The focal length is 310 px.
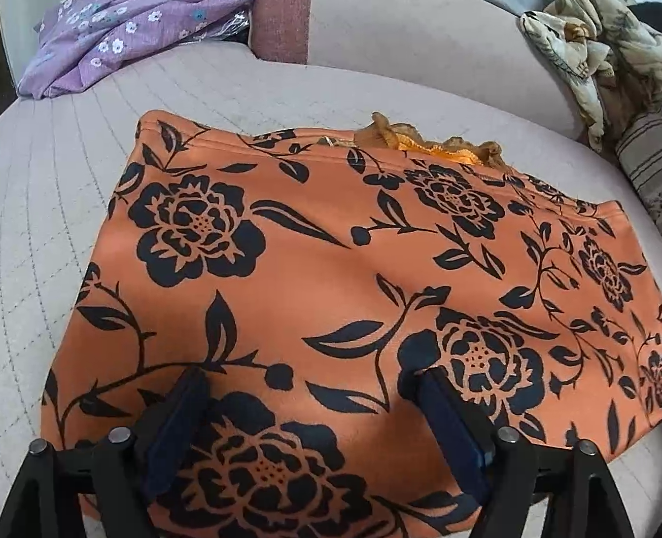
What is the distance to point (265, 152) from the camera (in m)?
0.196

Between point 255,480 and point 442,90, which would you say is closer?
point 255,480

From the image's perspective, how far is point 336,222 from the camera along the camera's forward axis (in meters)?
0.165

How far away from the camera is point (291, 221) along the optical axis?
0.160 meters

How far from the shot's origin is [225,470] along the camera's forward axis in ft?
0.298

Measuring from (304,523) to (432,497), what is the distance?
51 millimetres

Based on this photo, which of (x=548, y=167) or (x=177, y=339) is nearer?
(x=177, y=339)

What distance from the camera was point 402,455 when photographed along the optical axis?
10.4 cm

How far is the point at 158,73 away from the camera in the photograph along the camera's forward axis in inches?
12.84

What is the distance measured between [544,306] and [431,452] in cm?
12.0

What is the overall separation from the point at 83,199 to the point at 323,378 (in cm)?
22.2

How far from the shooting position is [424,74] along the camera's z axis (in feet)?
1.413

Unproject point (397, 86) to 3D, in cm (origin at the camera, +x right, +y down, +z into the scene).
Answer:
(10.1, -26.8, 39.9)

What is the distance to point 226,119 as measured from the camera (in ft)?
0.897

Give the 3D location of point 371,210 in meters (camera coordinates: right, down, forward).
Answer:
(0.023, -0.034, 0.176)

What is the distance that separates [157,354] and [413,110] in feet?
1.252

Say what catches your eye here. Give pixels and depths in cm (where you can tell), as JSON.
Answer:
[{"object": "pink bolster", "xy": [363, 15], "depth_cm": 36.9}, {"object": "beige patterned cloth", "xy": [587, 45]}, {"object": "pale quilted sofa seat", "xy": [8, 305]}, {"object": "purple flowered cloth", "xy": [135, 21]}]

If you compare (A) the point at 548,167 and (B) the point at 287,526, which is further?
(A) the point at 548,167
